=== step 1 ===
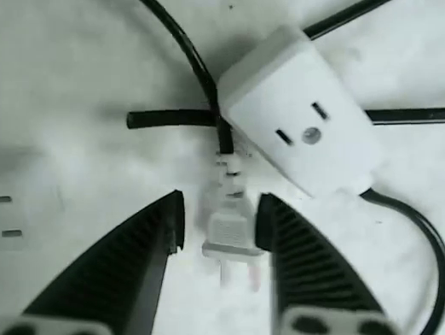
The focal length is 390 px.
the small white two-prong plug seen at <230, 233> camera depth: 14.7 centimetres
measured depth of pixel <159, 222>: 11.4 centimetres
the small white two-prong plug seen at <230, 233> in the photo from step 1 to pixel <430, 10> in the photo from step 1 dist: 9.8 centimetres
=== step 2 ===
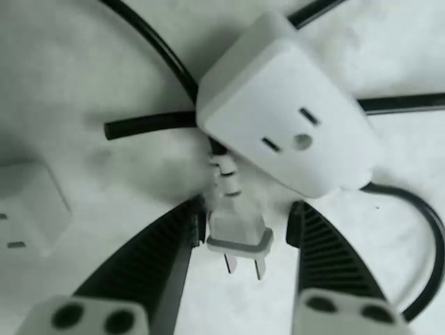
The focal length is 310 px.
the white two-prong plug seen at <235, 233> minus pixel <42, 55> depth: 2.0 centimetres
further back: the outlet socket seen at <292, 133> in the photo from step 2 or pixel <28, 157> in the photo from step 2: Pixel <28, 157> in the photo from step 2
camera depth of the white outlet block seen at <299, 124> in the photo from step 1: 10.9 centimetres
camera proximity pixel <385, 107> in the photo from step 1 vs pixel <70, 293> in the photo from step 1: Pixel <70, 293> in the photo from step 1
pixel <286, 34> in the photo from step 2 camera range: 6.8 centimetres
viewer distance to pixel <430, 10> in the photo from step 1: 12.2 centimetres
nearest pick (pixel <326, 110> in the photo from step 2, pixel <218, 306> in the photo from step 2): Pixel <326, 110> in the photo from step 2
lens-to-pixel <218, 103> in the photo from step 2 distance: 7.4 centimetres
